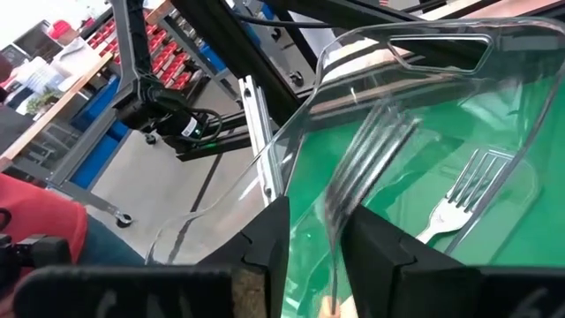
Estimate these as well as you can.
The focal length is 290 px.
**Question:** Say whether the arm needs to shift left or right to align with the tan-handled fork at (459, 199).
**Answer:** right

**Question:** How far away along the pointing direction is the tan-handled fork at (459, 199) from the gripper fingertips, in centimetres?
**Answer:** approximately 9.2 cm

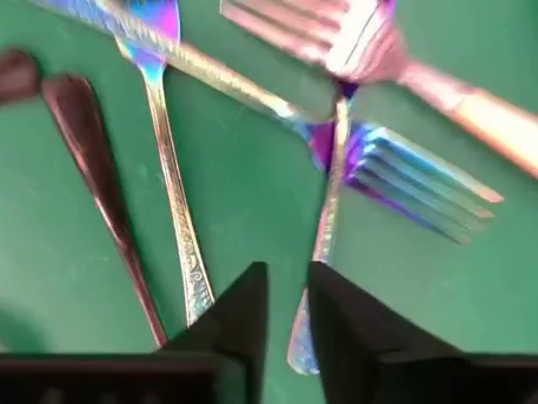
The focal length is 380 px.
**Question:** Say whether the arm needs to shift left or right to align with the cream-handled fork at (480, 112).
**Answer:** right

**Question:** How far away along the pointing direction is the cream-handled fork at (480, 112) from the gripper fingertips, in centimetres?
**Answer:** approximately 5.7 cm

